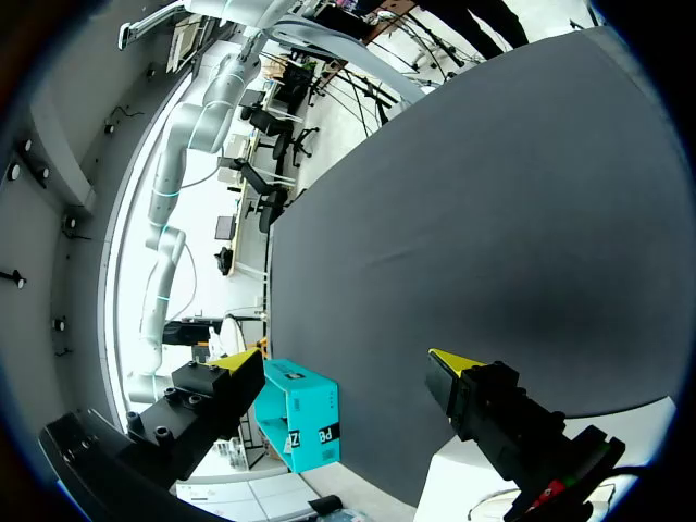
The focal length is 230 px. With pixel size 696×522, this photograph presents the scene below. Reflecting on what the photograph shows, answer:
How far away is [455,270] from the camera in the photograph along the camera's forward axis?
35.9 cm

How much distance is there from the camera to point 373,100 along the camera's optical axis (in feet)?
6.023

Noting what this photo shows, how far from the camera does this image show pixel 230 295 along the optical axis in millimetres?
2934

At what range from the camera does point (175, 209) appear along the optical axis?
8.546 ft

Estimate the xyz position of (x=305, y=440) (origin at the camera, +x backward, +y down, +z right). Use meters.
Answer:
(-0.484, 0.472, -0.111)

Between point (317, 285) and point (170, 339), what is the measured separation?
2001mm

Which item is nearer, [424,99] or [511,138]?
[511,138]

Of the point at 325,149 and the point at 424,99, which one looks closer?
the point at 424,99

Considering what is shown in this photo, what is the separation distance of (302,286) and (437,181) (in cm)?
58.6

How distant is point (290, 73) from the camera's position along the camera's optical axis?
254.5 cm

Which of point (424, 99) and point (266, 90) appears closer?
point (424, 99)

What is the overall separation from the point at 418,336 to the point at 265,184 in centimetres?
245.9

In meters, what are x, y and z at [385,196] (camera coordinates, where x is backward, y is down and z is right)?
(-0.516, -0.165, 0.092)

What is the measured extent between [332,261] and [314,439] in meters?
0.528

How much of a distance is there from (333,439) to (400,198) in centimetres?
67.6

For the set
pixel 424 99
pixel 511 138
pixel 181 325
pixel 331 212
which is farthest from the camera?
pixel 181 325

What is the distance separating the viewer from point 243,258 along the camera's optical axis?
122.83 inches

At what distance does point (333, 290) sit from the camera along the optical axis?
65.6 centimetres

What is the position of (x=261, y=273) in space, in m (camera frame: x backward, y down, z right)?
(-3.134, 0.098, -1.207)

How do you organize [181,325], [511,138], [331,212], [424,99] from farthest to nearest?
[181,325] → [331,212] → [424,99] → [511,138]

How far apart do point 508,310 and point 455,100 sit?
16.96 inches

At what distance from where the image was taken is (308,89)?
11.376 feet

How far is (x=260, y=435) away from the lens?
2805 mm
